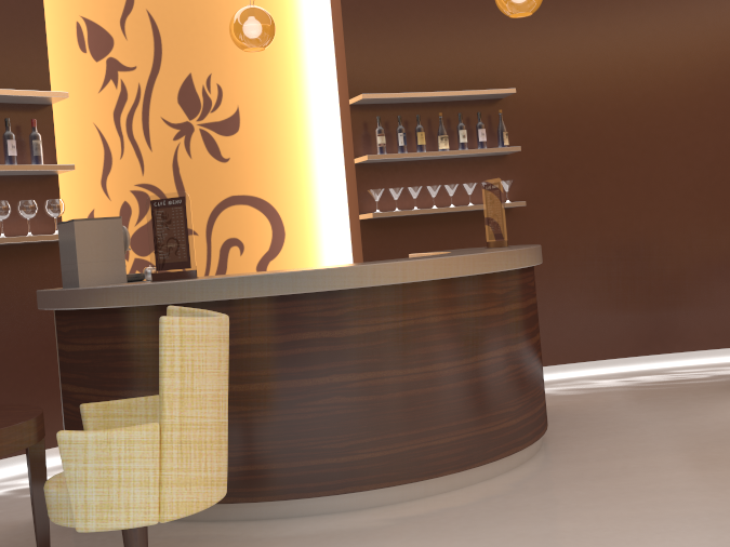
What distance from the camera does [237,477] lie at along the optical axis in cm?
430

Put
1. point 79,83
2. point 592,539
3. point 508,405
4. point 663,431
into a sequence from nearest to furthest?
point 592,539, point 508,405, point 663,431, point 79,83

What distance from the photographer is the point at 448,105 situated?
7.42 metres

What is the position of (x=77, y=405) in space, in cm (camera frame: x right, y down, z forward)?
(-142, 65, 473)

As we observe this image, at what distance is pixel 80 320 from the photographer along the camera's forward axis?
4.64m

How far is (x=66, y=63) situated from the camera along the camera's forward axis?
22.4 feet

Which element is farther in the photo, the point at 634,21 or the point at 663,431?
the point at 634,21

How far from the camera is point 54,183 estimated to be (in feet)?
19.7

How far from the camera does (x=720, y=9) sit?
7.70m

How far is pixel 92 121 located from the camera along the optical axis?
22.7 feet

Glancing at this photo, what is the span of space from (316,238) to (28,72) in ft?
9.01

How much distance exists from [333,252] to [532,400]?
3.20m

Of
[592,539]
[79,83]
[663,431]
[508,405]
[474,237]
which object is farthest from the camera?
[474,237]

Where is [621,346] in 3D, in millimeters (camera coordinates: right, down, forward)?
(2052, 582, 7743)

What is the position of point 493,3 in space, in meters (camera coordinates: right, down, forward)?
(1.02, -2.13, 7.51)

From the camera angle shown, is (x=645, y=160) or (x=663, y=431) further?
(x=645, y=160)

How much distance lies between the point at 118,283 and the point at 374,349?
138 centimetres

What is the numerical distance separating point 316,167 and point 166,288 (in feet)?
12.2

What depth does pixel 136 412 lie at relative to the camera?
3.71m

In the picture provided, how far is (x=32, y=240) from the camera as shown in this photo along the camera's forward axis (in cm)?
564

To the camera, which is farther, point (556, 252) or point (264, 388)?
point (556, 252)

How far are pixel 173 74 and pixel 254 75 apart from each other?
677 millimetres

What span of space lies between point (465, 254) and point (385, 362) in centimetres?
66
